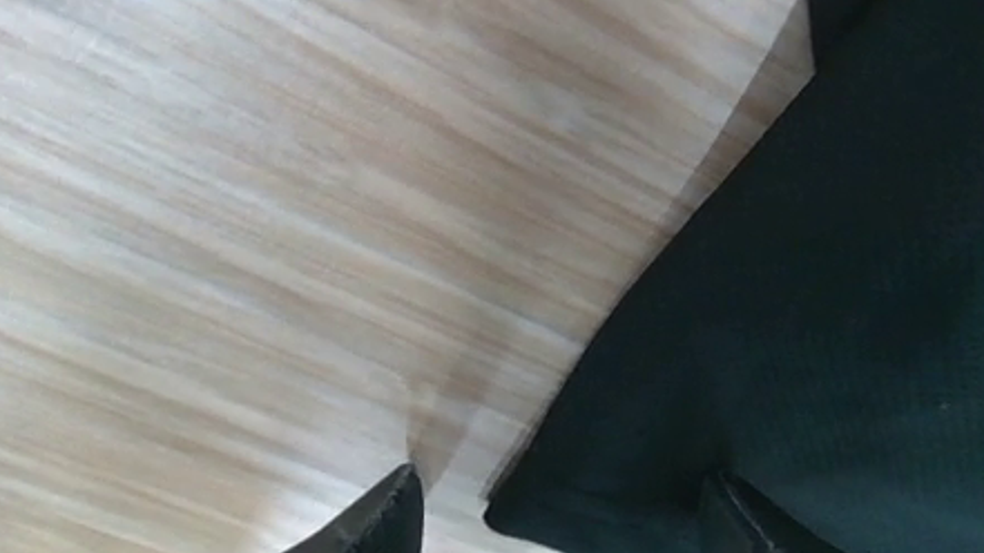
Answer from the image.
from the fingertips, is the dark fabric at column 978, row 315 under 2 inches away No
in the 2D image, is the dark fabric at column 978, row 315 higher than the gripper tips Yes
